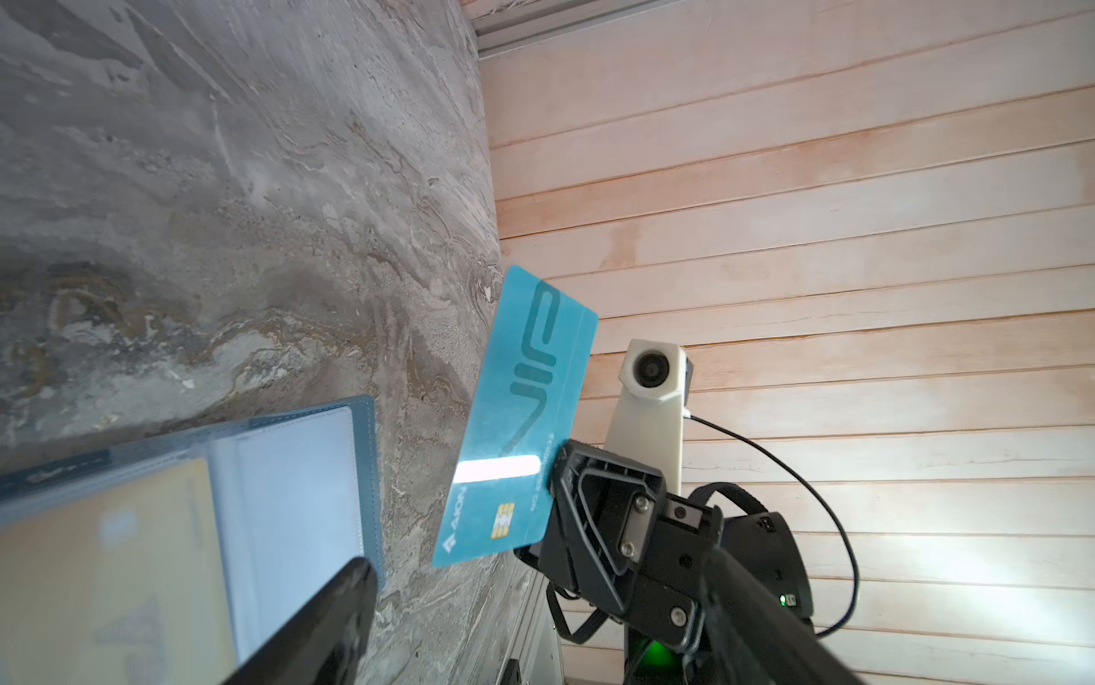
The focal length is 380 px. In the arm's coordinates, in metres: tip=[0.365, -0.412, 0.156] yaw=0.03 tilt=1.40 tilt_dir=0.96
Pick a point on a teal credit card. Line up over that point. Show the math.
Teal credit card: at (542, 336)
Going straight down, the gripper lands at: (159, 572)
Gap right in the image: about 0.004 m
Gap up in the image: about 0.064 m
Image right, in the arm's axes = (cos(yaw), sin(yaw)) = (cos(0.03), sin(0.03)) = (1.000, 0.030)
Image up, in the arm's axes = (-sin(yaw), cos(yaw)) = (-0.030, 1.000)
Move = gap right * image right + gap up * image up = 0.004 * (1.000, 0.030) + 0.064 * (-0.030, 1.000) = (0.002, 0.064) m
New position = tip + move = (0.365, -0.412) + (0.002, 0.064) = (0.367, -0.348) m
Distance to move = sqrt(0.002^2 + 0.064^2) = 0.064 m
Already lined up (within 0.02 m)? 0.064 >= 0.02, so no
